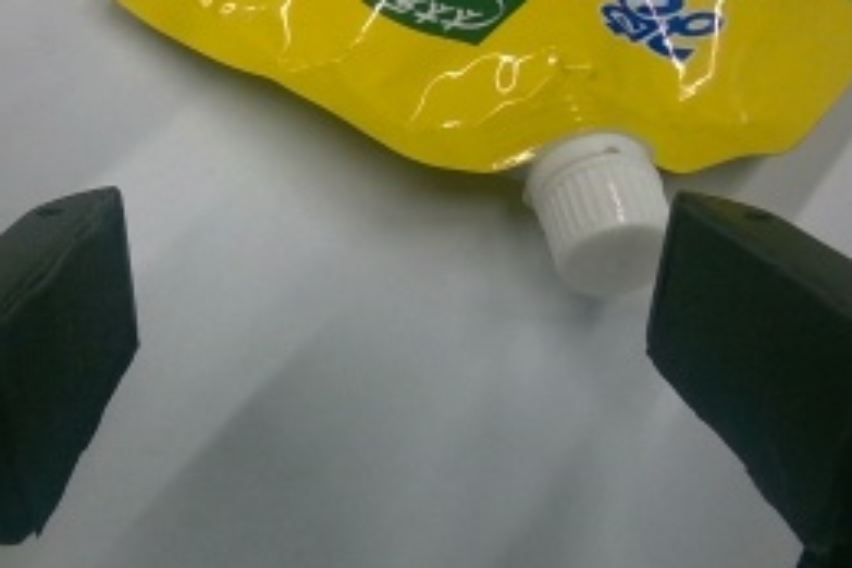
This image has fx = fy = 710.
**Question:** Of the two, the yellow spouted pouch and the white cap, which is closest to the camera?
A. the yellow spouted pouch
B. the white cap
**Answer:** B.

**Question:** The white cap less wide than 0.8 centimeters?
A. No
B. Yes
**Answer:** A.

